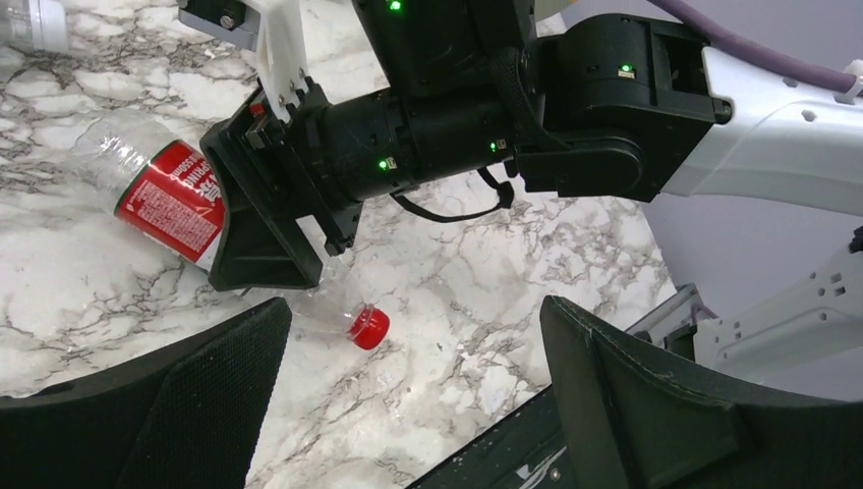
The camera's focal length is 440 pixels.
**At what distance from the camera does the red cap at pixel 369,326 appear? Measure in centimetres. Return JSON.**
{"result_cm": 33}

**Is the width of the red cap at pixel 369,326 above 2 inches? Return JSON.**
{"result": false}

